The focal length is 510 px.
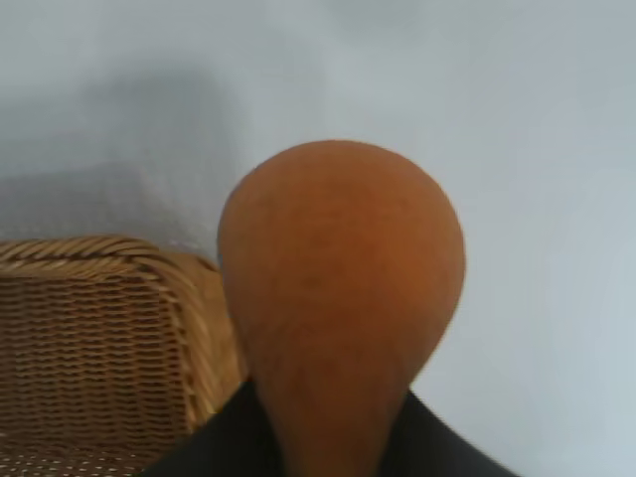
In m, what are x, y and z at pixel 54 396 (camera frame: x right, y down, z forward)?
(-0.180, 0.114, 0.346)

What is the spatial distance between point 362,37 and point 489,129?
86mm

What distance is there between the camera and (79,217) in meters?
0.340

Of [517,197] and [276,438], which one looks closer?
[276,438]

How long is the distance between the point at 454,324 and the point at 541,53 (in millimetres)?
149

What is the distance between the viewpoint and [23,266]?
9.76 inches

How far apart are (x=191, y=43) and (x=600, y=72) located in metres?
0.226

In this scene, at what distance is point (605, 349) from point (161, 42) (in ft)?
1.002

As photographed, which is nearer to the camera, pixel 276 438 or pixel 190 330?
pixel 276 438

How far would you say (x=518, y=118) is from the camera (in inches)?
10.47

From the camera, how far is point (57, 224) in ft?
1.131

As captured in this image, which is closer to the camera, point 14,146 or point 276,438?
point 276,438

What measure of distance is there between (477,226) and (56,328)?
0.277 meters

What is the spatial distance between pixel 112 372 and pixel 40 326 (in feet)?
0.195

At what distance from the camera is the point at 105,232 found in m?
0.336

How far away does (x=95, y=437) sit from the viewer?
341 mm

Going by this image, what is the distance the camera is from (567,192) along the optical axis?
0.864ft

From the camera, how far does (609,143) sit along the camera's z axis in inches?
10.11

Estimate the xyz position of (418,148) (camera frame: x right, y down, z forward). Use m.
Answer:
(0.054, -0.043, 0.280)

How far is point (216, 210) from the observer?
31.3cm

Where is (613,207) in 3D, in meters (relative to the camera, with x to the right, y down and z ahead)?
(0.147, -0.010, 0.259)
